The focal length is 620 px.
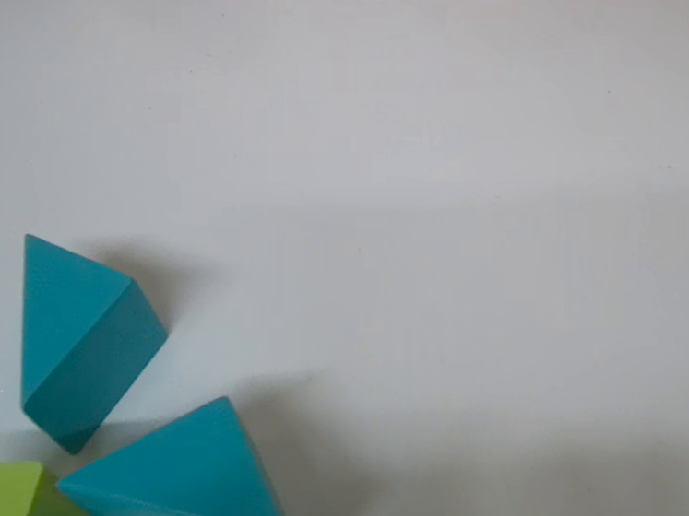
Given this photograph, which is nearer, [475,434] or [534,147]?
[475,434]

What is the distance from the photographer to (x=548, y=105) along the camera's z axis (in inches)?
11.05

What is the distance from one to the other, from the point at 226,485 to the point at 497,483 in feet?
0.25

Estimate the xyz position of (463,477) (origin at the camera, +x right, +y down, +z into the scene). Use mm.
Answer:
(36, 60, 178)

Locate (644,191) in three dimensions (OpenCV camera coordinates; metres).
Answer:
(0.126, -0.026, 0.241)

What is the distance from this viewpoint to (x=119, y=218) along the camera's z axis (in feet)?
0.84

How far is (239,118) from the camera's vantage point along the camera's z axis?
291mm

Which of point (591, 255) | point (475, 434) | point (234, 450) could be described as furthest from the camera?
point (591, 255)

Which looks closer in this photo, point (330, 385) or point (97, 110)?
point (330, 385)

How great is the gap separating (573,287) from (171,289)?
14.3cm

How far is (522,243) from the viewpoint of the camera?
9.02 inches

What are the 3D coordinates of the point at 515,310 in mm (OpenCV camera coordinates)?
(61, 17, 211)

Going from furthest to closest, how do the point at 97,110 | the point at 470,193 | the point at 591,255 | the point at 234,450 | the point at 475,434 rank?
1. the point at 97,110
2. the point at 470,193
3. the point at 591,255
4. the point at 475,434
5. the point at 234,450

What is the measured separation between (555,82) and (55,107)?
0.759 ft

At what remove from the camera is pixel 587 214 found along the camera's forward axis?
236 mm

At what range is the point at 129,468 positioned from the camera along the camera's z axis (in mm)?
166

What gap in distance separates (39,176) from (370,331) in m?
0.15

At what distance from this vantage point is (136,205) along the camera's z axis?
0.855ft

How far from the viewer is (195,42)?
0.34 meters

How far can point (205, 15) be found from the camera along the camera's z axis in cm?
35.2

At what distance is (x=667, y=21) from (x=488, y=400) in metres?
0.25

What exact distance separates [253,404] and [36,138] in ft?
0.54

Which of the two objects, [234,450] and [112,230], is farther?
[112,230]
